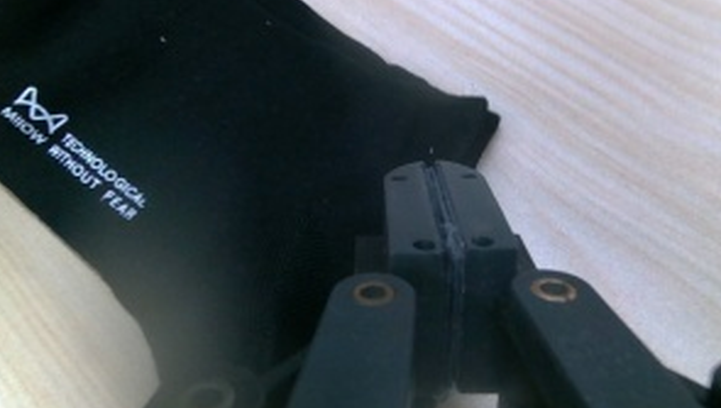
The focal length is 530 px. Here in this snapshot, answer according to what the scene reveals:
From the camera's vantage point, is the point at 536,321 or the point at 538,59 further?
the point at 538,59

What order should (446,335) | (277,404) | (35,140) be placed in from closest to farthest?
(277,404) < (446,335) < (35,140)

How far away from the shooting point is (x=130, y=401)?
12.7cm

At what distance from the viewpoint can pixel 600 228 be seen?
12.7 cm

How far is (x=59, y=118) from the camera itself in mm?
137

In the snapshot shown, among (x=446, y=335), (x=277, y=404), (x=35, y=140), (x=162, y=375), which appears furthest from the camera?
(x=35, y=140)

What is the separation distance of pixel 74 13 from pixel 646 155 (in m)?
0.16

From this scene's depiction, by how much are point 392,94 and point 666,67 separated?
0.08 m

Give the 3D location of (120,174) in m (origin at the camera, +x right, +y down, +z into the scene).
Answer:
(-0.057, -0.007, 0.129)

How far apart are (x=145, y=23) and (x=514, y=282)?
0.13 meters

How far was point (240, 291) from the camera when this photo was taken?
0.11 meters

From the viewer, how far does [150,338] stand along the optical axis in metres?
0.12

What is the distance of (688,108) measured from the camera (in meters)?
0.14

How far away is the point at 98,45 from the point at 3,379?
0.09 metres

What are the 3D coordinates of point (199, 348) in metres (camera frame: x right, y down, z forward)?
(-0.031, 0.028, 0.107)

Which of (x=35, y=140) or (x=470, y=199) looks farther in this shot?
(x=35, y=140)

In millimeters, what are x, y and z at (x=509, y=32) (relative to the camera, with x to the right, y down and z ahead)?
(44, -51, 153)

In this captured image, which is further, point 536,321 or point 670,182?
point 670,182

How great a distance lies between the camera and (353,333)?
0.06 meters

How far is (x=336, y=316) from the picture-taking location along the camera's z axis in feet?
0.21

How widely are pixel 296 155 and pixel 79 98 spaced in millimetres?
61

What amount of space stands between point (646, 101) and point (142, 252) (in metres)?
0.13

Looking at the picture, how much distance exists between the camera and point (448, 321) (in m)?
0.08
